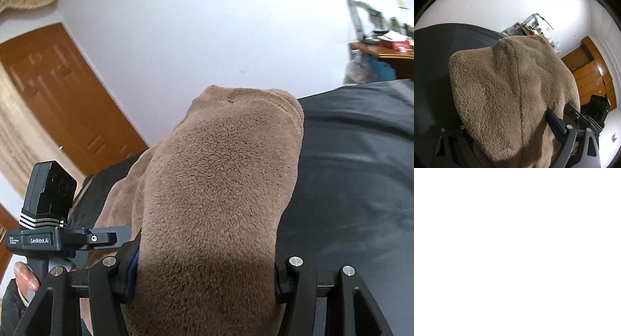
How much is the distance from the wooden door located at column 61, row 104 to the point at column 193, row 291?
1564 mm.
How far does the wooden door located at column 61, row 104 lie from the point of view of this shot?
1070 mm.
What depth does the camera see the point at column 285, row 33 at?
1104 mm.
Please report the distance between the lens and the point at column 59, row 228.
137 mm.
